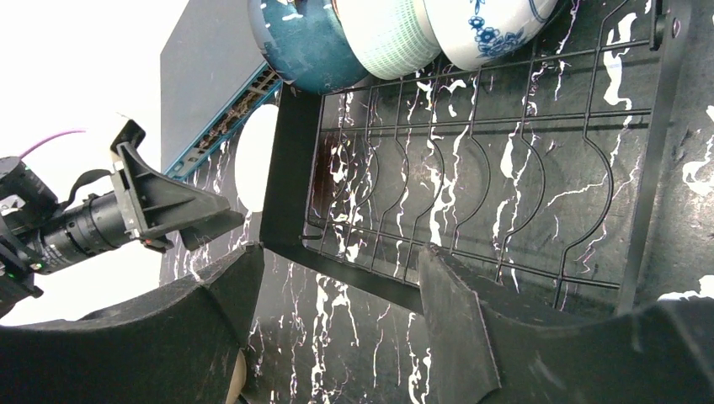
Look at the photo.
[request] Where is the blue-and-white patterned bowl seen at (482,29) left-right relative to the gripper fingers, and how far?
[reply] Estimate: 7.3 cm to the right.
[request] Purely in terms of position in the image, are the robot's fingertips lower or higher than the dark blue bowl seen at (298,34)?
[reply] In the image, the robot's fingertips appear lower than the dark blue bowl seen at (298,34).
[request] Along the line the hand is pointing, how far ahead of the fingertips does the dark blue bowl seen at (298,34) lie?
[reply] The dark blue bowl seen at (298,34): 18.2 cm.
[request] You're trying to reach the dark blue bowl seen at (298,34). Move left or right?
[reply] Going by the photo, left.
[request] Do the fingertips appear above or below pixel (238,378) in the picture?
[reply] The fingertips appear above pixel (238,378) in the picture.
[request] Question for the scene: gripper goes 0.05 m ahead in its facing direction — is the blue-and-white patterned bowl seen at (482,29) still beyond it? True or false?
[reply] True.
